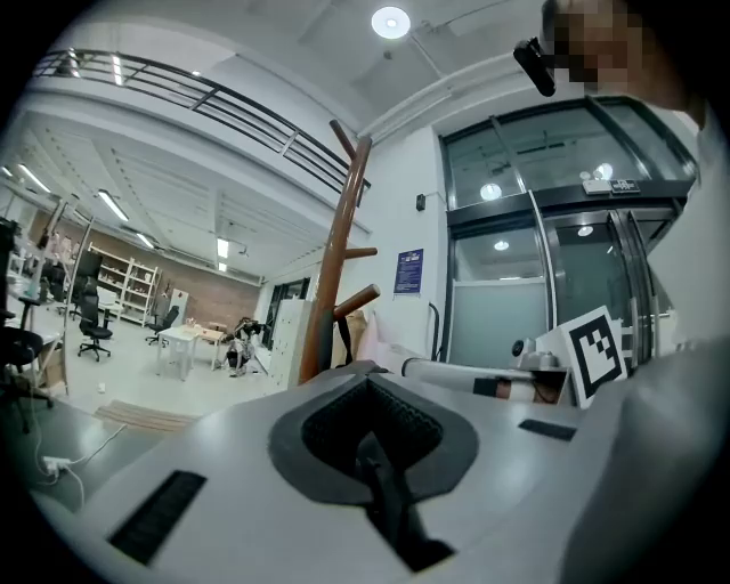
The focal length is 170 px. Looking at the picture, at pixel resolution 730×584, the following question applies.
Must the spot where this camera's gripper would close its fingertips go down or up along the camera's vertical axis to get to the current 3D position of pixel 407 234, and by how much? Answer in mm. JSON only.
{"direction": "up", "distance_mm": 711}

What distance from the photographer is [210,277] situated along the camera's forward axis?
4145 millimetres

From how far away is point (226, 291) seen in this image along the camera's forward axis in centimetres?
447.3

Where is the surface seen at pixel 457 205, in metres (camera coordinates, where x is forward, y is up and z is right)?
(2.014, 1.148, 1.235)

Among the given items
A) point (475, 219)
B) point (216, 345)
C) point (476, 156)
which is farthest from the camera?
point (216, 345)

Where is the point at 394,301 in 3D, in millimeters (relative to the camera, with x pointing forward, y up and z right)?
(1262, -78, 209)

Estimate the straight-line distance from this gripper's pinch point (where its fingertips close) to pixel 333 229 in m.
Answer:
0.23

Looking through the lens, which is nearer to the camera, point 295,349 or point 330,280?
point 330,280

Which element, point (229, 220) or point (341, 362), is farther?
point (229, 220)

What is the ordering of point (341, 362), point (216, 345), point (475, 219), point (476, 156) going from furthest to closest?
point (216, 345), point (476, 156), point (475, 219), point (341, 362)

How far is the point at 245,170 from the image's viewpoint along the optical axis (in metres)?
1.30

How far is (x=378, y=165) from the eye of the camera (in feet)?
9.15

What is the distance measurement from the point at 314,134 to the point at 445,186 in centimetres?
215.5

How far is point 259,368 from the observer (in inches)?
149.15

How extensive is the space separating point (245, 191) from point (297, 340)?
1.88m

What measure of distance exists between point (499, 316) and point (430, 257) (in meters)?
0.87

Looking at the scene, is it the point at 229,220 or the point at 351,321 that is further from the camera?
the point at 229,220

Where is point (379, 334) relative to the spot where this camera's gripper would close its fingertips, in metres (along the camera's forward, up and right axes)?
(1.140, -0.270, 0.091)

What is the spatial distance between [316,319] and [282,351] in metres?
2.56

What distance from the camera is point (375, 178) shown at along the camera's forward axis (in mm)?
2718

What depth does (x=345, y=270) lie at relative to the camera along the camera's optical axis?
2602 mm

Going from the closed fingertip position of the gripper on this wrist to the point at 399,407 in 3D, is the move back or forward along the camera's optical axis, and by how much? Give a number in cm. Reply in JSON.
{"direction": "back", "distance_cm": 3.4}

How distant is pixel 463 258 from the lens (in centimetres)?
180.4

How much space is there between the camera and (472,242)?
1758mm

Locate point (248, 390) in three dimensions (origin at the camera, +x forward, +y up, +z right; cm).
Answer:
(253.3, -182.5, -215.5)

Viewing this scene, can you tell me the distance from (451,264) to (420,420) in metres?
1.97

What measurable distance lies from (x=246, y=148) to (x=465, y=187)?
8.788ft
